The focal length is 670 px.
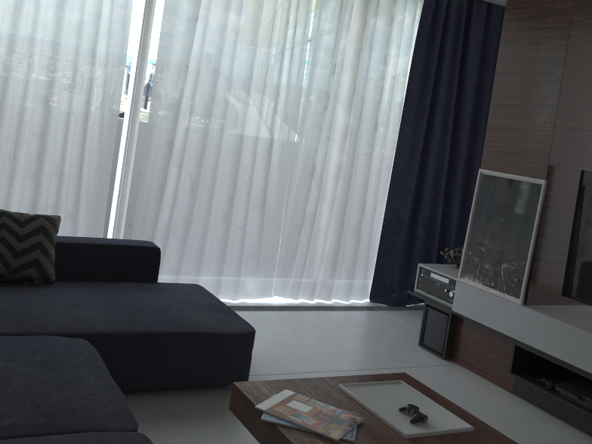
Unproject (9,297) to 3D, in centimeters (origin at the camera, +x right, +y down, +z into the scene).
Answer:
(-129, 34, 303)

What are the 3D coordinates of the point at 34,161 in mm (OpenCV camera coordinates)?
(-1602, -369, 4021)

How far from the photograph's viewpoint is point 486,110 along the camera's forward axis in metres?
5.60

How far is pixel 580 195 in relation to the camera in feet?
12.2

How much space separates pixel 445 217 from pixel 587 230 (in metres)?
2.02

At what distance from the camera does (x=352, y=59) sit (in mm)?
4935

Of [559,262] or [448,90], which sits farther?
[448,90]

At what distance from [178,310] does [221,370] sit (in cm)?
36

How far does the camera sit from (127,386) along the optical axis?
302 centimetres

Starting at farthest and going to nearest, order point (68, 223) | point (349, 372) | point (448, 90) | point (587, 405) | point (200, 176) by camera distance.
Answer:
point (448, 90), point (200, 176), point (68, 223), point (349, 372), point (587, 405)

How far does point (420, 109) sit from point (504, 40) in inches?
52.7

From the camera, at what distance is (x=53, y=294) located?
10.5ft

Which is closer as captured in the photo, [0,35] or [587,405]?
[587,405]

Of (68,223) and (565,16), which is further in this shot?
(68,223)

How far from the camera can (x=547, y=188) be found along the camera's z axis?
374cm

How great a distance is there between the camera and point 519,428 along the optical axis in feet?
11.2

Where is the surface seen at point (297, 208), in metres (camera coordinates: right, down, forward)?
(0.01, -0.10, 4.96)

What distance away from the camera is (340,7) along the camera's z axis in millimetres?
4747

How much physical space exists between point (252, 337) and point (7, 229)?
1.34 m

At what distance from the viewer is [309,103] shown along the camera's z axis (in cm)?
482

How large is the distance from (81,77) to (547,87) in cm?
279

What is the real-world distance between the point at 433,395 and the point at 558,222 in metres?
1.62

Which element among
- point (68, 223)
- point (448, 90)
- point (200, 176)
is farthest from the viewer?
point (448, 90)
